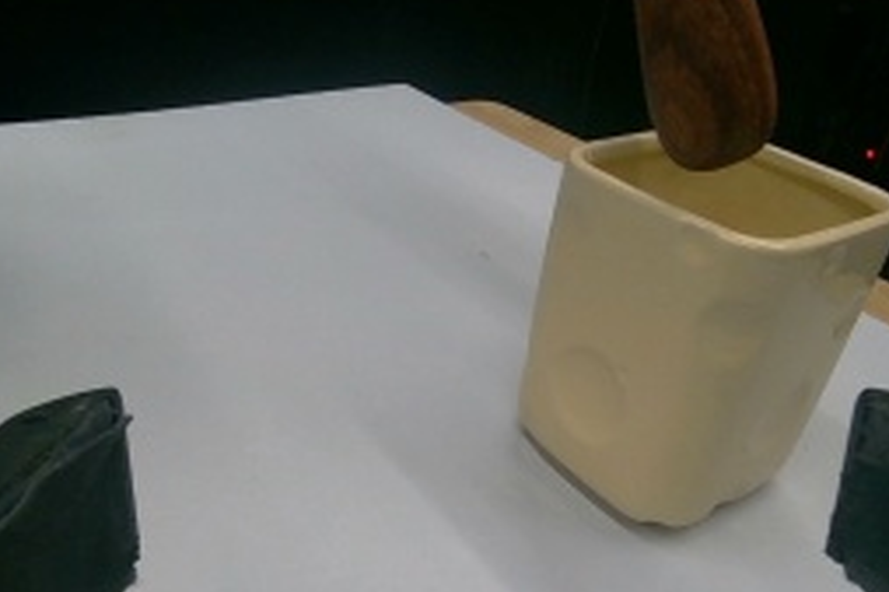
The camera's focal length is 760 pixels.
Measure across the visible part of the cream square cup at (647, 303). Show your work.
Physical span ≈ 10.0 cm
Endpoints: (546, 256), (825, 386)
Span in pixels = √((825 - 546)² + (386 - 256)²) = 308 px
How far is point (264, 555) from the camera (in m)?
0.236
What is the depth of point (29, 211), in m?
0.413
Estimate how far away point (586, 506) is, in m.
0.264
